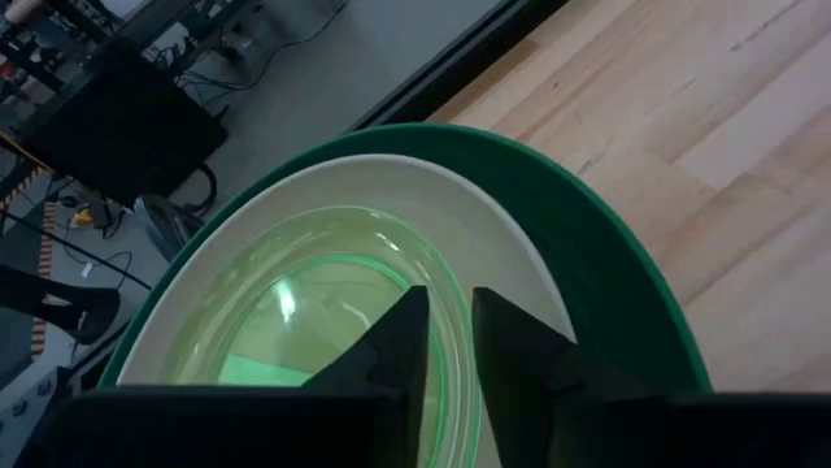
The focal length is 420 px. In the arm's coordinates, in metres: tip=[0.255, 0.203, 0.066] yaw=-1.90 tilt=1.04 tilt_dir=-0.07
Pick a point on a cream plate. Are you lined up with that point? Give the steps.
Cream plate: pixel (520, 278)
Where the gripper would land, going straight down: (520, 390)
Error right in the image ≈ 0.015 m
Error up in the image ≈ 0.012 m
Image right, in the arm's axes = (cos(yaw), sin(yaw)) = (cos(-1.90), sin(-1.90)) = (-0.323, -0.946)
Image up, in the arm's axes = (-sin(yaw), cos(yaw)) = (0.946, -0.323)
Move = error right × image right + error up × image up = 0.015 × (-0.323, -0.946) + 0.012 × (0.946, -0.323) = (0.007, -0.018) m
Goal = tip + move = (0.255, 0.203) + (0.007, -0.018) = (0.262, 0.185) m
Length of the move = √(0.007² + (-0.018)²) = 0.019 m
Lined up (within 0.02 m)? 0.019 < 0.02, so yes
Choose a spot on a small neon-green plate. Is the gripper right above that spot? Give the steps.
Small neon-green plate: pixel (326, 306)
Where the gripper would land, going straight down: (520, 390)
Error right in the image ≈ -0.071 m
Error up in the image ≈ 0.034 m
Image right, in the arm's axes = (cos(yaw), sin(yaw)) = (cos(-1.90), sin(-1.90)) = (-0.323, -0.946)
Image up, in the arm's axes = (-sin(yaw), cos(yaw)) = (0.946, -0.323)
Move = error right × image right + error up × image up = -0.071 × (-0.323, -0.946) + 0.034 × (0.946, -0.323) = (0.055, 0.056) m
Goal = tip + move = (0.255, 0.203) + (0.055, 0.056) = (0.310, 0.259) m
Length of the move = √(0.055² + 0.056²) = 0.078 m
Lined up (within 0.02 m)? 0.078 ≥ 0.02, so no
